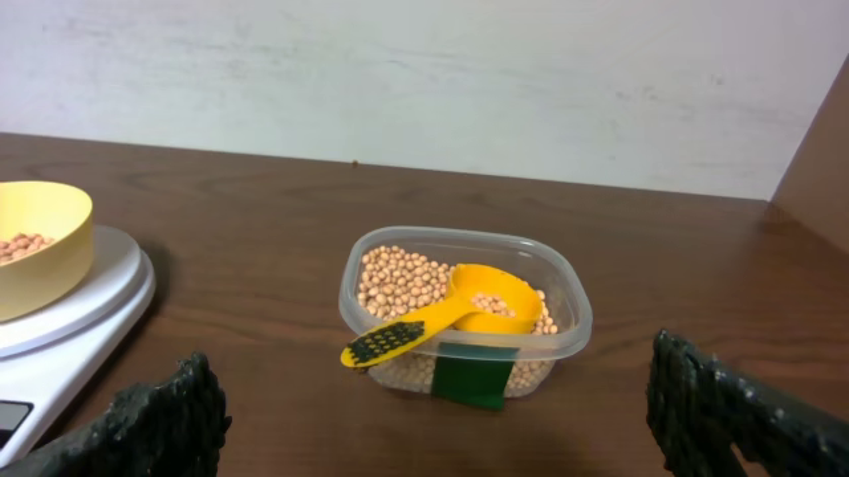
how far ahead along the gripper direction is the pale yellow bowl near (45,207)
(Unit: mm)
217
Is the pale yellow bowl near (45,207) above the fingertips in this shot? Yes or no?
Yes
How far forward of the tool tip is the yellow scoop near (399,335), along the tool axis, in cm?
11.1
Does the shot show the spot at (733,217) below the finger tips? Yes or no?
No
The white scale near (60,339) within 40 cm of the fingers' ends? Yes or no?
Yes
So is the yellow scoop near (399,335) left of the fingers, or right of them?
left
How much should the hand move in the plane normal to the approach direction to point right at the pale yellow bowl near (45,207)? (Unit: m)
left: 0.275, down: 0.039
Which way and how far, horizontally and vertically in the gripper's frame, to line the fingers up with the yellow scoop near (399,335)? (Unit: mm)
left: 11, down: 69
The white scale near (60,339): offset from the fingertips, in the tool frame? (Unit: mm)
left: 228, down: 100, forward: 143
